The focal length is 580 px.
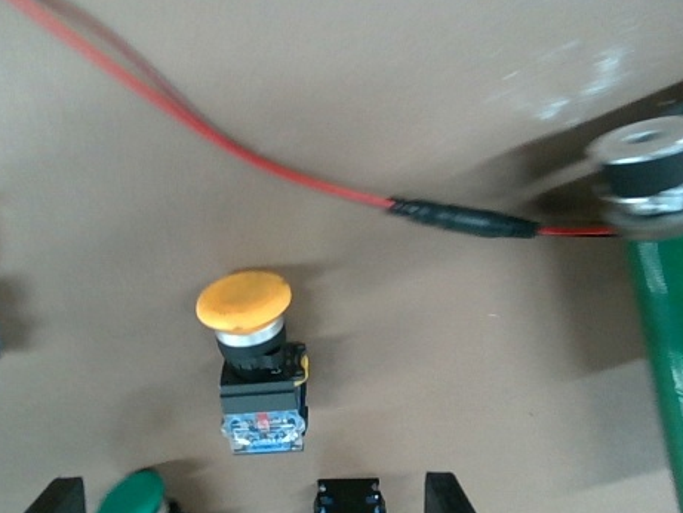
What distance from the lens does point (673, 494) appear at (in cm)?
30.8

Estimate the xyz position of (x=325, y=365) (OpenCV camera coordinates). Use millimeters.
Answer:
(-8, 51, 270)

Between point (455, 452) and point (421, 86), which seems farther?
point (455, 452)

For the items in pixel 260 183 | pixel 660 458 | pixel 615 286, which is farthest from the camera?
pixel 660 458

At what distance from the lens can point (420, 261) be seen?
249mm

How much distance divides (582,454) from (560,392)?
0.042m

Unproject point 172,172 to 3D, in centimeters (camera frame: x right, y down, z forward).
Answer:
(-6.9, -3.4, 22.9)

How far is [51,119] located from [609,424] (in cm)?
28.9

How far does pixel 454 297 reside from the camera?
0.257m

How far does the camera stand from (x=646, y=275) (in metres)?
0.184

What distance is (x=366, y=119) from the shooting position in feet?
0.734

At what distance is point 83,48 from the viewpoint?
0.683 ft

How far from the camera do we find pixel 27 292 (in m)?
0.249

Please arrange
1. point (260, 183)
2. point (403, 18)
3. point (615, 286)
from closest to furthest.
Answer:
1. point (403, 18)
2. point (260, 183)
3. point (615, 286)

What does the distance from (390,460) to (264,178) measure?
160 millimetres

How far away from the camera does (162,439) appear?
0.284m

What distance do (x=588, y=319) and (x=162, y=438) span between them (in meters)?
0.212

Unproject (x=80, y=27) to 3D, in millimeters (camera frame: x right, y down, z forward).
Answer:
(-96, -84, 205)

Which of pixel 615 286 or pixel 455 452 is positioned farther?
pixel 455 452

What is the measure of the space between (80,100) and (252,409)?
5.66 inches

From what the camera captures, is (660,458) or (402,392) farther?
(660,458)

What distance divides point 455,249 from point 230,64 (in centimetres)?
11.8

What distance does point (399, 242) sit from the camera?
0.245m
